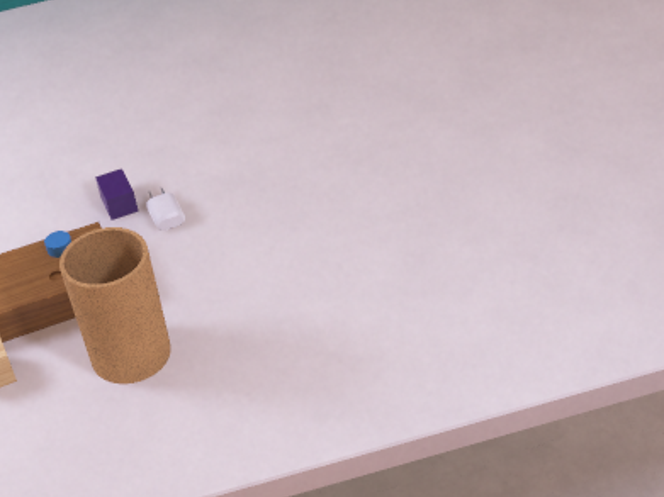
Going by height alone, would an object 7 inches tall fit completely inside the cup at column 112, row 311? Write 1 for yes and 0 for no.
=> 0
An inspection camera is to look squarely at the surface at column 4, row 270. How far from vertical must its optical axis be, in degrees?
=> 0 degrees
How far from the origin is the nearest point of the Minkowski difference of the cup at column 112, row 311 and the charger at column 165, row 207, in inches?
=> 5 inches
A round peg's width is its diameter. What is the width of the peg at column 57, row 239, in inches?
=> 1 inch
